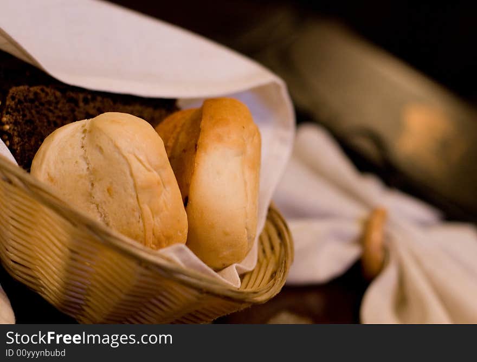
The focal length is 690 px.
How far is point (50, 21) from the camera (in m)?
0.35
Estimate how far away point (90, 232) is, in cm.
26.3
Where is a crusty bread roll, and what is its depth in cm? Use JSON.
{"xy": [216, 176], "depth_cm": 31.3}
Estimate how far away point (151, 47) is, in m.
0.40
